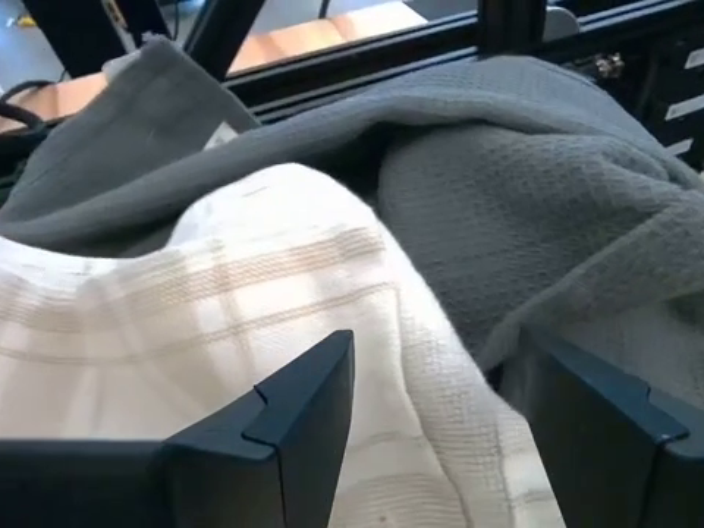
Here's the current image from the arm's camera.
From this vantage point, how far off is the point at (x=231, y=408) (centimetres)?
6.8
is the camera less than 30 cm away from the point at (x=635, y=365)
Yep
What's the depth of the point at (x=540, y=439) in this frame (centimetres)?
9.2
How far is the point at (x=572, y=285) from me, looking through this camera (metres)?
0.122
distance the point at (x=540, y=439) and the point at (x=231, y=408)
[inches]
2.4
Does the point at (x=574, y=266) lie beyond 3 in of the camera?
Yep
